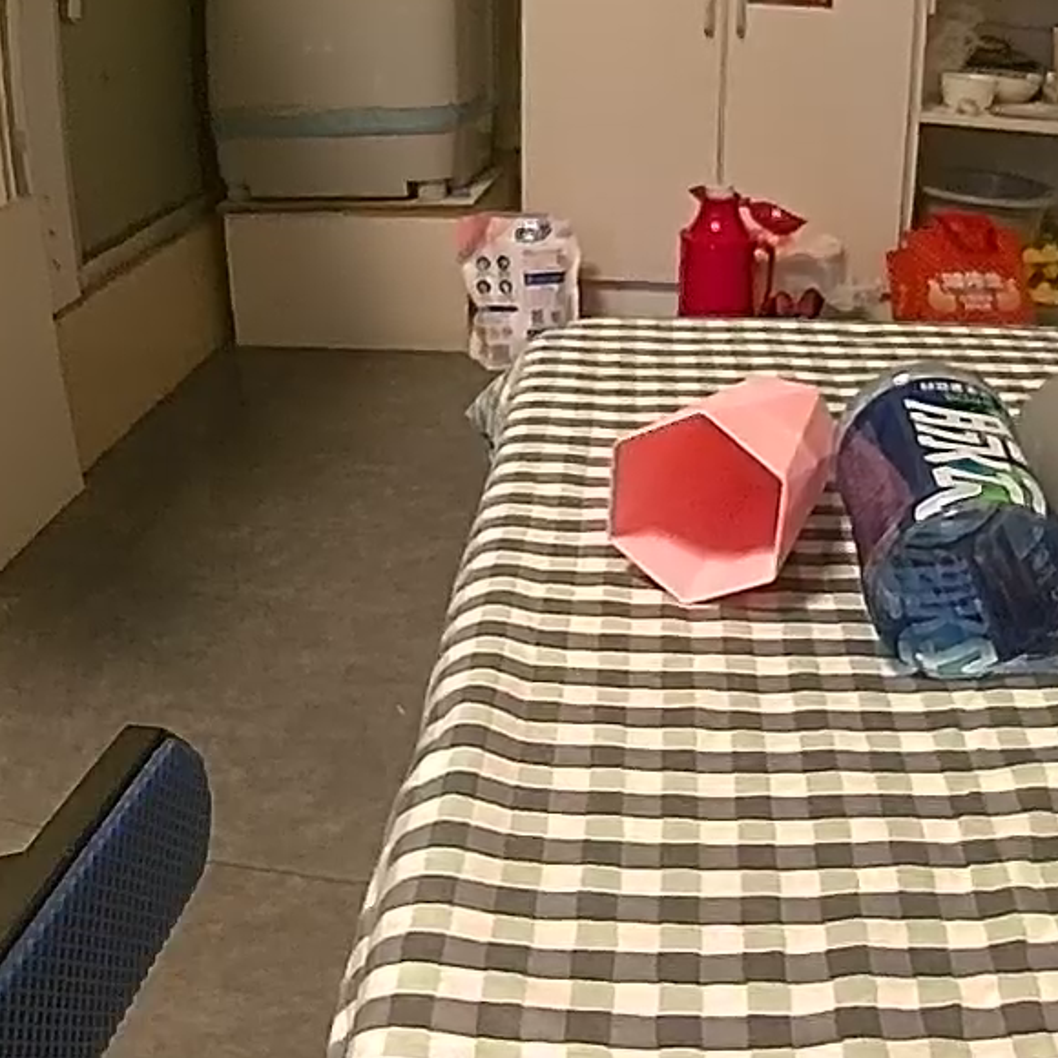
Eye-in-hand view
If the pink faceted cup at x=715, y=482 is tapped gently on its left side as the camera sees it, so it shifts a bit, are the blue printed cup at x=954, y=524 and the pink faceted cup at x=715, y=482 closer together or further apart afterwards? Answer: Closer together.
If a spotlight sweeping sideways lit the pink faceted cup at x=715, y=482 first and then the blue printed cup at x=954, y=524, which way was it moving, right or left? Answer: Right.
